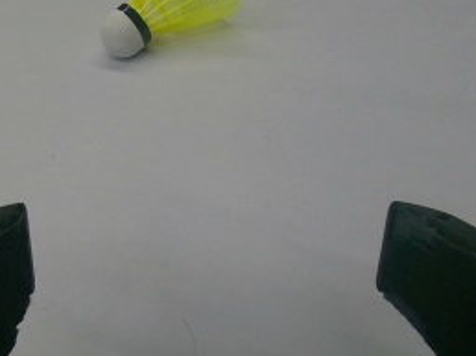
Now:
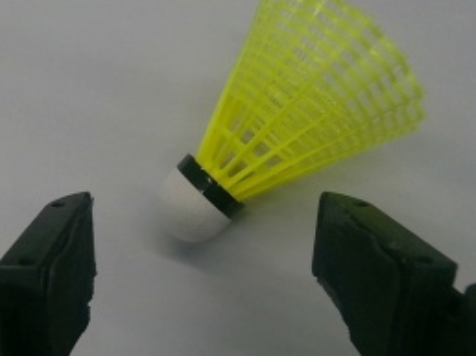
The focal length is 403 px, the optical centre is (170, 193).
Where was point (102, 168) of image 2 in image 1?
[84, 53]
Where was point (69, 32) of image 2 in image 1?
[78, 10]
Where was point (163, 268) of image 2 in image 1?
[110, 84]
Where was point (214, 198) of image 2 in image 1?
[140, 28]
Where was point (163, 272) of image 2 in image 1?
[110, 85]
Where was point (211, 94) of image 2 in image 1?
hidden
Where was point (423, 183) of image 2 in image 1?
[268, 52]
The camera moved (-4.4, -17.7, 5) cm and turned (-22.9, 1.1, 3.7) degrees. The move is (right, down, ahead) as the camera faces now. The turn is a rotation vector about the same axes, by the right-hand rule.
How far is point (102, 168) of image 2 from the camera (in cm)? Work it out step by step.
In image 1: (84, 53)
Lens distortion: small
Without the rotation = (84, 53) rotated by (22.9, -1.1, -3.7) degrees = (34, -163)
Shift in y = -163 − 168 = -331 px
Pixels from centre = -163 − 193 = -356 px
Depth = (focal length × move down − pixels from centre × move ahead) ÷ shift = (403 × (-17.7) − (-356) × 5) ÷ (-331) = (-7133.1 − (-1780)) ÷ (-331) = -5353.1 ÷ (-331) = 16.2 cm
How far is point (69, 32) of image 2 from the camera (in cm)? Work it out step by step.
In image 1: (78, 10)
Lens distortion: small
Without the rotation = (78, 10) rotated by (22.9, -1.1, -3.7) degrees = (15, -236)
Shift in y = -236 − 32 = -268 px
Pixels from centre = -236 − 193 = -429 px
Depth = (focal length × move down − pixels from centre × move ahead) ÷ shift = (403 × (-17.7) − (-429) × 5) ÷ (-268) = (-7133.1 − (-2145)) ÷ (-268) = -4988.1 ÷ (-268) = 18.6 cm
